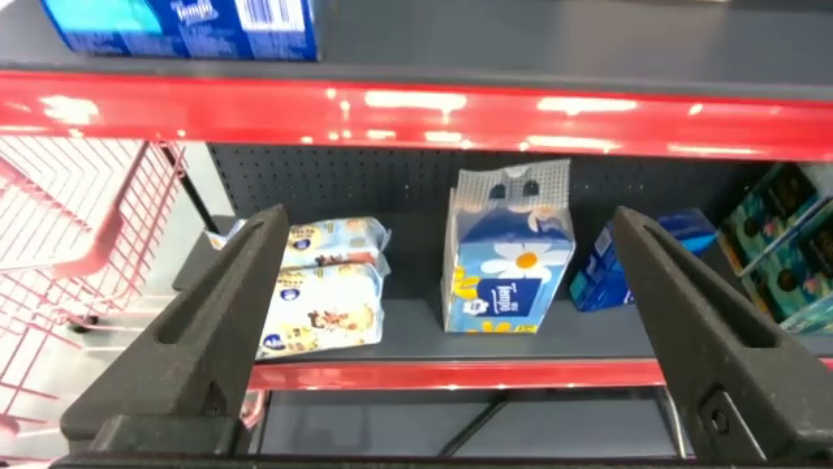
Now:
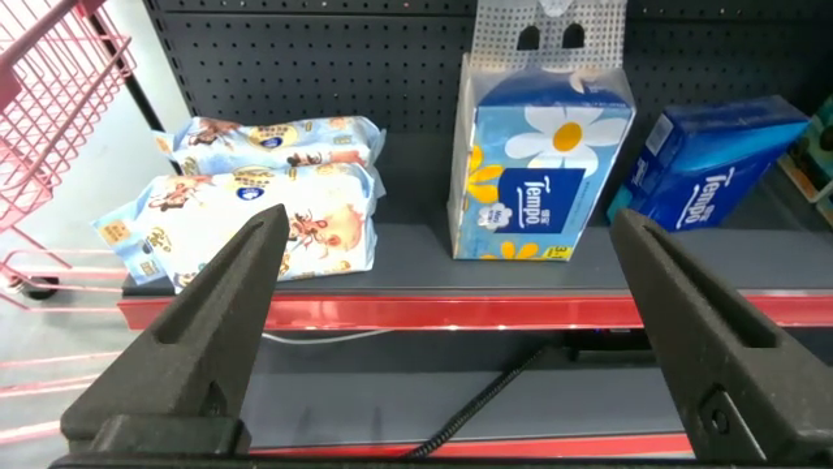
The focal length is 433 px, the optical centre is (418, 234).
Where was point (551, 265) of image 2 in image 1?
[522, 336]
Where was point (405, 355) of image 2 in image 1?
hidden
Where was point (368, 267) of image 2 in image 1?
[378, 340]
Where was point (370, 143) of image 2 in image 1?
[379, 243]
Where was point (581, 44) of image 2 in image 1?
[536, 193]
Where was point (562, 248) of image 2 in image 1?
[530, 325]
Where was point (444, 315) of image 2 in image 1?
[437, 379]
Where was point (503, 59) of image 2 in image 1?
[479, 203]
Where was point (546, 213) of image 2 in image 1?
[514, 304]
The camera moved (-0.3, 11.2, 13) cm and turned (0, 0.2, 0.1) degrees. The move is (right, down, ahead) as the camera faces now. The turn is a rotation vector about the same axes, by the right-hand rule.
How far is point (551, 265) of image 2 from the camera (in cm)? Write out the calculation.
Same point in image 1: (522, 336)
Lens distortion: small
Corrected for the turn = (522, 336) rotated by (0, -0.2, -0.1) degrees = (521, 336)
Parallax in y = 336 - 265 = 71 px
Pixels from centre = 336 - 234 = 102 px
Depth = (focal length * move down - pixels from centre * move ahead) / parallax = (433 * 11.2 - 102 * 13) / 71 = (4849.6 - 1326) / 71 = 3523.6 / 71 = 49.6 cm
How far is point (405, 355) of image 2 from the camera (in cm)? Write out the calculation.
Same point in image 1: hidden, so can't triangulate
Depth ≈ 83.2 cm
